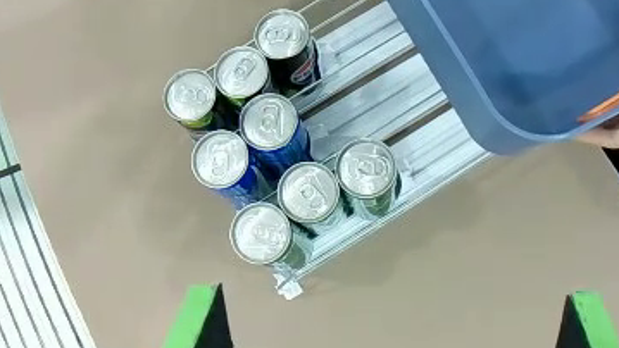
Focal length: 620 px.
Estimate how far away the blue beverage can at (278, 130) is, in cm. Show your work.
Actual size ≈ 4.8 cm
Edges: (250, 147), (298, 120)
Size in the image = √((298 - 250)² + (147 - 120)²) = 55 px
Distance from the camera = focal length · actual size / size in the image = 620 · 4.8 / 55 = 54.1 cm
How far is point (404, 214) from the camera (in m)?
0.651
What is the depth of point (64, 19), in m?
0.728
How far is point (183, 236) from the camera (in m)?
0.650
